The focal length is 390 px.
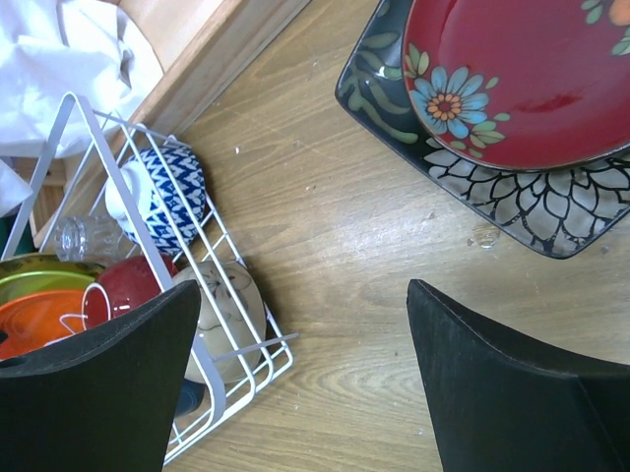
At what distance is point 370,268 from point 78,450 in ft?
0.774

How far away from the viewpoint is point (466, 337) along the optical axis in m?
0.090

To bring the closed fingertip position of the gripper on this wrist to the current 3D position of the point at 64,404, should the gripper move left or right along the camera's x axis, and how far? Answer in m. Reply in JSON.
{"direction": "left", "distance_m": 0.041}

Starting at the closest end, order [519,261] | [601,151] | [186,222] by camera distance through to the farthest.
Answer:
[601,151] → [519,261] → [186,222]

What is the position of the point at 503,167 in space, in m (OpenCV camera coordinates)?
(0.101, -0.038, 0.209)

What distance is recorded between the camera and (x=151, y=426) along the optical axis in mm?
107

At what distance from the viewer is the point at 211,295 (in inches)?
11.19

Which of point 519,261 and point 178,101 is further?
point 178,101

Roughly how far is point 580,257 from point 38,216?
659 mm

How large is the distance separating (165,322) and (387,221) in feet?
0.648

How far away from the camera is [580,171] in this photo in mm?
202

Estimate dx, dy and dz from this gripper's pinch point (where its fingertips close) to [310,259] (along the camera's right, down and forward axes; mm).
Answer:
(0, -2, 179)

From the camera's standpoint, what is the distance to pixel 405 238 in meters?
0.277

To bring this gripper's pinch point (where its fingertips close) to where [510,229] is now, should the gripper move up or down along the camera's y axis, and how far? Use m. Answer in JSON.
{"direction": "up", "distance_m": 0.024}

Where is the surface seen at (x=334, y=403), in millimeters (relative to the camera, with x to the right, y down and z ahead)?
(14, 136, 317)

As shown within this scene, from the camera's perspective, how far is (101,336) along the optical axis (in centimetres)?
9.2

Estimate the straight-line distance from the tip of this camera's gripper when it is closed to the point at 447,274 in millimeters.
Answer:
145

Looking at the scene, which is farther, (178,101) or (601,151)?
(178,101)

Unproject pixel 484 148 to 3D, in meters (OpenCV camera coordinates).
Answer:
(0.095, -0.051, 0.219)

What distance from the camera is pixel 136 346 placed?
99 mm

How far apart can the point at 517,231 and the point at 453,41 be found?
123mm

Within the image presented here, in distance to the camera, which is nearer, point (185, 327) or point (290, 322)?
point (185, 327)

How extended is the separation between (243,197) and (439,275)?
20.1 cm

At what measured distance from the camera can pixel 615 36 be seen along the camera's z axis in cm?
19.0

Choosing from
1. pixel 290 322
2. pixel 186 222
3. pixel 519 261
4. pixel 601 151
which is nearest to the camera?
pixel 601 151

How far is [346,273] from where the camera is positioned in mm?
307

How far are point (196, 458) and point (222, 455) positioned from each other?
0.159 feet
